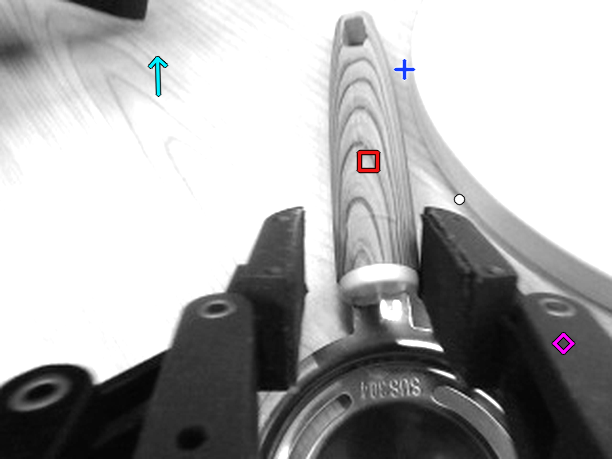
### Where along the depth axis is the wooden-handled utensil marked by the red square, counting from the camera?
11.7 centimetres

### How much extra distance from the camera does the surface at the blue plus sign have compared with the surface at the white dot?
3.3 centimetres

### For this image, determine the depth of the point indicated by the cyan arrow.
18.1 centimetres

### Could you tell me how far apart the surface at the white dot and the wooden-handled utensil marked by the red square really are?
3.4 centimetres

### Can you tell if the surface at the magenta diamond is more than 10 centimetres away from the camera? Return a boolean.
false

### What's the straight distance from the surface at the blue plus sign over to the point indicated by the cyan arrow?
10.4 centimetres

